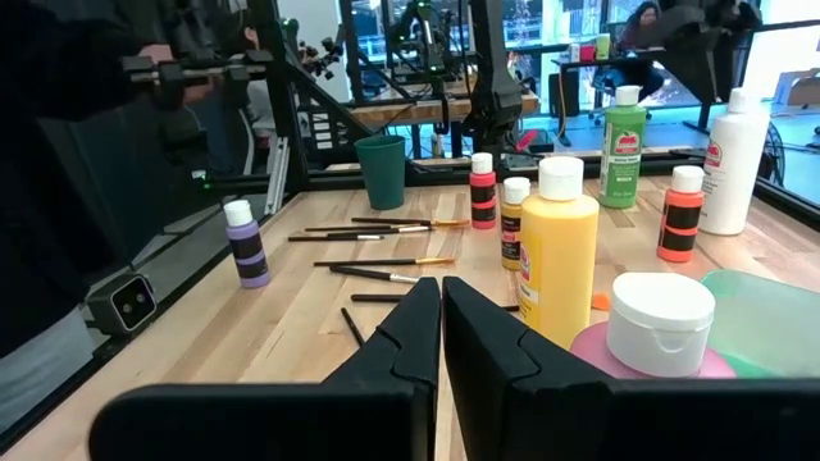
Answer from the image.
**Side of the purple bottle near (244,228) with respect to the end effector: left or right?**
Going by the photo, left.

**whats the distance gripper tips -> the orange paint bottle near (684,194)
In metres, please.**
I'd put it at 0.415m.

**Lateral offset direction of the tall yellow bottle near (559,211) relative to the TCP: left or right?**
Right.

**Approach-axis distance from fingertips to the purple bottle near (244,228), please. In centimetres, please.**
About 33.2cm along the axis.

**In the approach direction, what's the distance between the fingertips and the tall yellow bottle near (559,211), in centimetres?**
Roughly 15.1cm.

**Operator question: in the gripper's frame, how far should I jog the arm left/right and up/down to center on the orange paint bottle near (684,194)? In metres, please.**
The gripper should go 0.269m right and 0.058m down.

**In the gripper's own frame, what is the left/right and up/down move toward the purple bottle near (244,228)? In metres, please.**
The alignment correction needed for the purple bottle near (244,228) in the end effector's frame is 0.192m left and 0.104m down.

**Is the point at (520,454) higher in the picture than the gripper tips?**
No.

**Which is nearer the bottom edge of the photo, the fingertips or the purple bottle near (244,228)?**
The fingertips are nearer the bottom of the photo than the purple bottle near (244,228).

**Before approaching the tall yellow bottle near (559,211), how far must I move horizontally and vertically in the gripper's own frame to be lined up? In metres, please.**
It's 0.083m right and 0.025m down in the gripper's frame.

